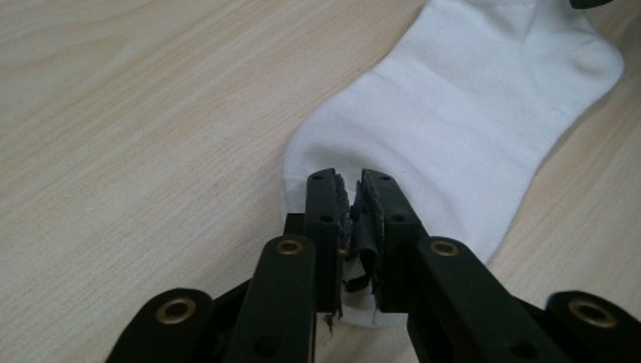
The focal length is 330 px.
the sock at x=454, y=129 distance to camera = 5.1 inches
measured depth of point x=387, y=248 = 2.9 inches
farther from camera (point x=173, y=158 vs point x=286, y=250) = Point x=173, y=158
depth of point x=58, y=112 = 5.3 inches
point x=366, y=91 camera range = 5.1 inches
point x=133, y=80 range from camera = 5.7 inches
